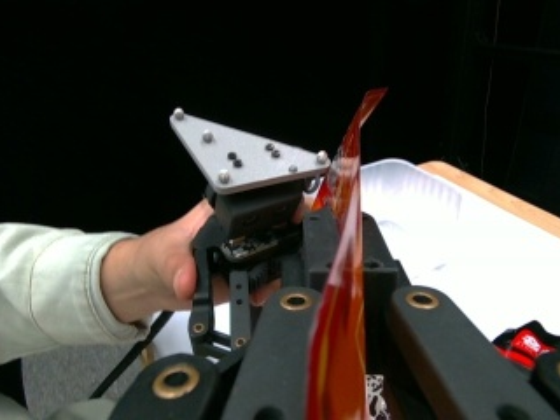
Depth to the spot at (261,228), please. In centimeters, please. Close to 22.3 centimeters.
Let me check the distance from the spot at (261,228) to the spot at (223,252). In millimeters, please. Straight line: 26 millimeters.
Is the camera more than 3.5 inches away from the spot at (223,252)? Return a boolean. true
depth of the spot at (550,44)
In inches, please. It's 51.4 inches away.
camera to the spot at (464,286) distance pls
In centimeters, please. The spot at (464,286) sits about 42.0 centimeters away.
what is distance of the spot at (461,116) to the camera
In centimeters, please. Somewhere near 147.7 centimeters.
